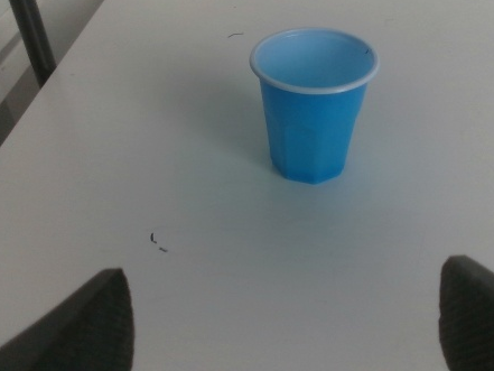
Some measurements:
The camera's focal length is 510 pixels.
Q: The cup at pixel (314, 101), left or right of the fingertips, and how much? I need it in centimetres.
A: right by 1.8 cm
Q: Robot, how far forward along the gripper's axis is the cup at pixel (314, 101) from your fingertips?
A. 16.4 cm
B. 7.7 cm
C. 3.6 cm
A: A
